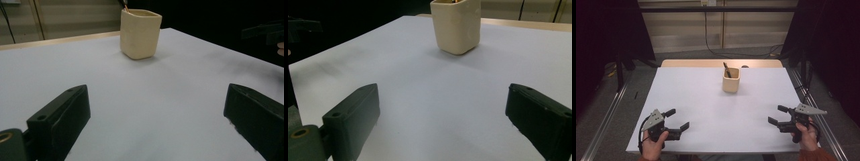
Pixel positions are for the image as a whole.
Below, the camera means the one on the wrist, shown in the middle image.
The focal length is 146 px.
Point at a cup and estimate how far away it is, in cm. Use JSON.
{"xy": [457, 25], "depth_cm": 27.8}
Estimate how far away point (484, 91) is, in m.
0.230
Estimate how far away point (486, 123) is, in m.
0.188
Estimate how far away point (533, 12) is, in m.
1.189
